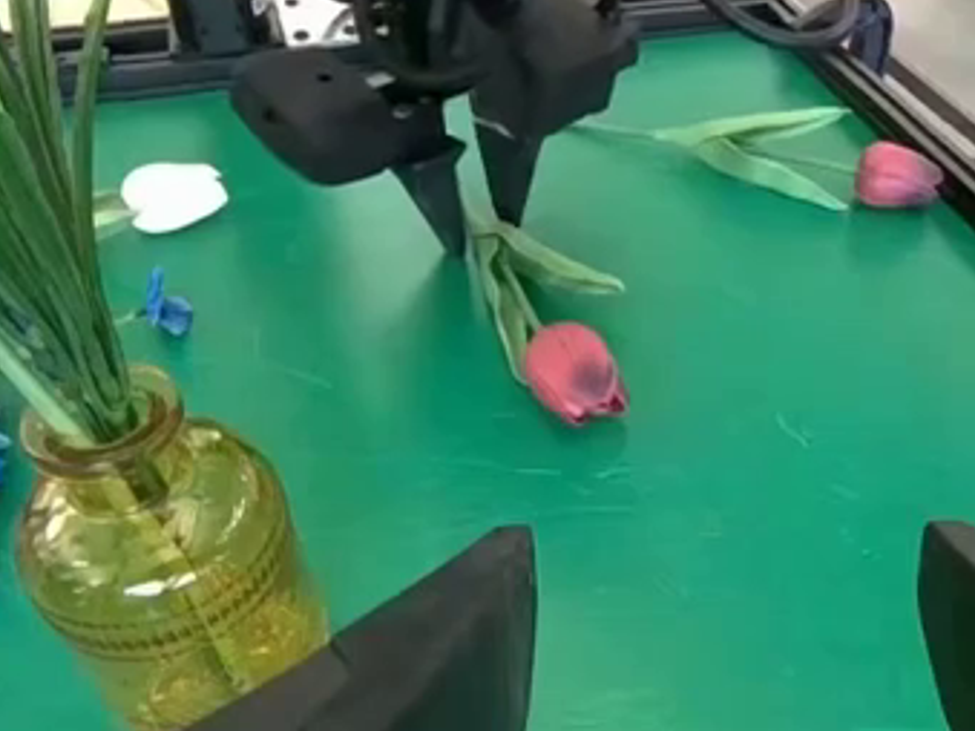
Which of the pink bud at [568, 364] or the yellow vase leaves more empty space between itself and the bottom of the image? the pink bud
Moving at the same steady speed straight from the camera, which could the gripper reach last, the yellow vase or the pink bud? the pink bud
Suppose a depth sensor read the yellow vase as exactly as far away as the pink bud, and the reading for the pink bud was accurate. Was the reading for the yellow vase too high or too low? too high
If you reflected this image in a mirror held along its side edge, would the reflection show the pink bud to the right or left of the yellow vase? left
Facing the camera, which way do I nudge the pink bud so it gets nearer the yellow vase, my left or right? right
